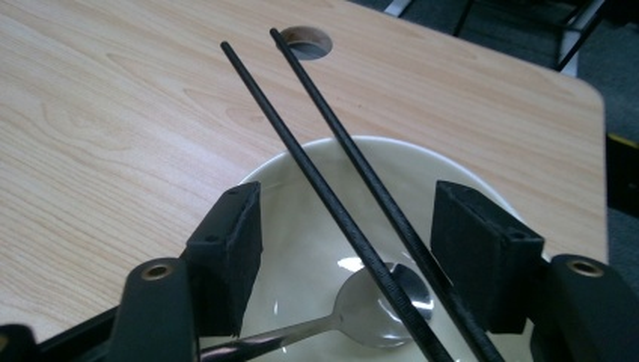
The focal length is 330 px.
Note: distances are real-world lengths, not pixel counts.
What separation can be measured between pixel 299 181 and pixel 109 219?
0.394ft

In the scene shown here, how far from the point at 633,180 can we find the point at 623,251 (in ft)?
0.931

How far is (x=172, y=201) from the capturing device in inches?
7.54

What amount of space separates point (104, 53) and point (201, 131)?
117 mm

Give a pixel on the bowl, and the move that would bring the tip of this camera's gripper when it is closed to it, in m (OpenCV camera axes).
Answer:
[302, 227], offset (-0.016, 0.014, 0.036)

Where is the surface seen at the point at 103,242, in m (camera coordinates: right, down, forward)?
(-0.116, 0.033, 0.175)

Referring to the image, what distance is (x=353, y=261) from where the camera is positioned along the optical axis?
153mm

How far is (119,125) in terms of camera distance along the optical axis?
21.9 centimetres

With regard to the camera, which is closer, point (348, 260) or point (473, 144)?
point (348, 260)

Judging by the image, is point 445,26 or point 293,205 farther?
point 445,26

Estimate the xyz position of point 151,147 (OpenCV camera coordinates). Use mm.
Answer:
(-109, -22, 212)

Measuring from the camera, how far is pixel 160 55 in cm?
26.1

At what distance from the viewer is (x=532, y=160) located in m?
0.232

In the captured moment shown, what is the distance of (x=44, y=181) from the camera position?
19.2 centimetres

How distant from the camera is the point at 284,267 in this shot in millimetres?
146

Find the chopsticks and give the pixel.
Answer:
(333, 199)

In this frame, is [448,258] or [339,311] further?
[339,311]

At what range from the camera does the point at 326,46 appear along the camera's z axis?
288 millimetres

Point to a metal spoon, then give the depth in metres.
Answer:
[369,300], 0.139 metres

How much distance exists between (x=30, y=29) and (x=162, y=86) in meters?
0.131
